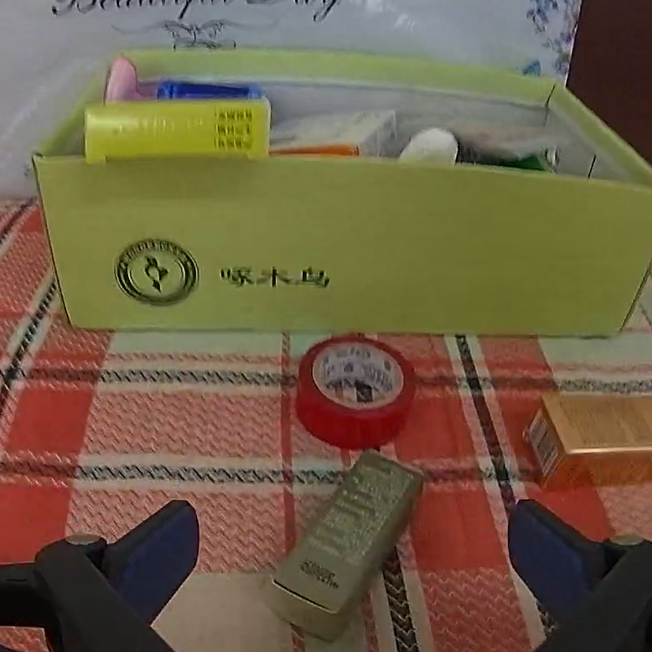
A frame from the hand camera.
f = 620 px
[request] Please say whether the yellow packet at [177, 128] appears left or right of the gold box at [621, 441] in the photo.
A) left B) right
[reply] A
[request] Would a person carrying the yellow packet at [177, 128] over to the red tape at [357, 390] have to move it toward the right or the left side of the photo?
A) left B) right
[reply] B
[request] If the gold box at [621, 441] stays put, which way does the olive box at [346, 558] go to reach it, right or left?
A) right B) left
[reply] A
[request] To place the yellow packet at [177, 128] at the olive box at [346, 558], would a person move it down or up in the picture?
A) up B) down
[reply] B
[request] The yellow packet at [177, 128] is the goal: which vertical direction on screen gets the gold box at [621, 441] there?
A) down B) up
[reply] B
